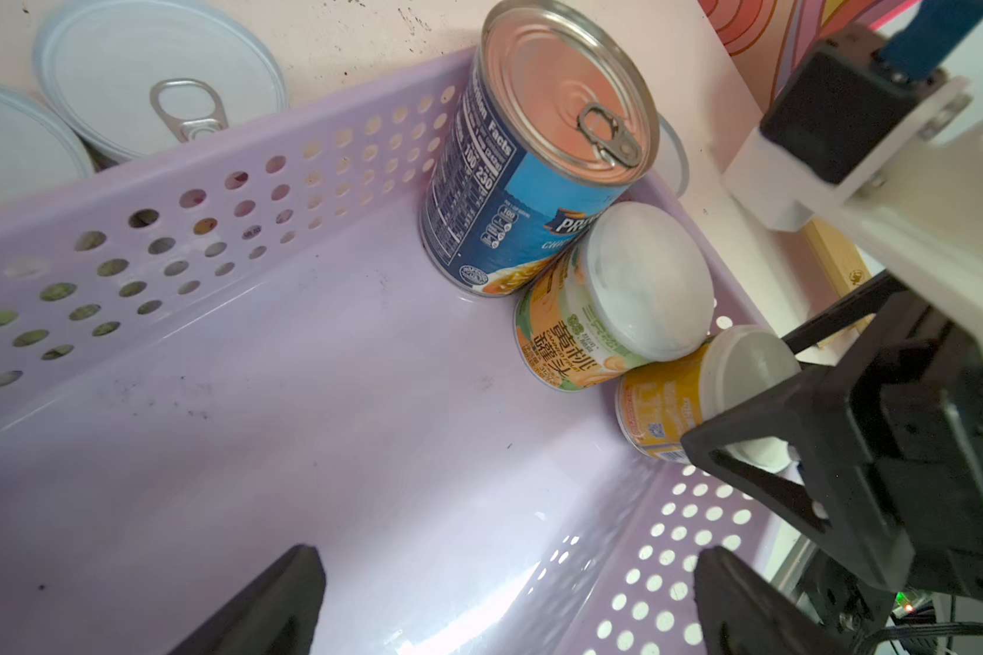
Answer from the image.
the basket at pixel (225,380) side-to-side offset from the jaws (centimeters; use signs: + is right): -12.6
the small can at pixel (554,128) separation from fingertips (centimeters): 14.3
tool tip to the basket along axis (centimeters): 8.8
